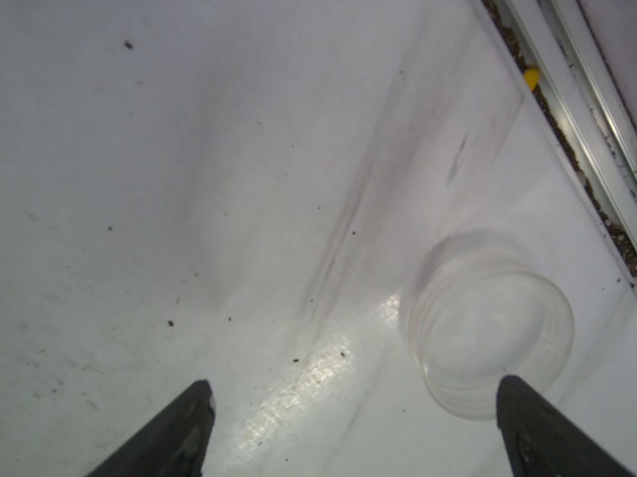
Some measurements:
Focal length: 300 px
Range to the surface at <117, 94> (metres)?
The depth is 0.102 m.
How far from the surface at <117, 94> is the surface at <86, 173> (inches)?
About 1.1 in.
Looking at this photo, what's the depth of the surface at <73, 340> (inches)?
It's 5.0 in away.
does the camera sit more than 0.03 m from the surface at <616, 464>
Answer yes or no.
yes
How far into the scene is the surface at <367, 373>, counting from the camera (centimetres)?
The surface at <367, 373> sits about 13.5 cm away.
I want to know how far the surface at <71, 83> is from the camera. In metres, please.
Its depth is about 0.101 m.
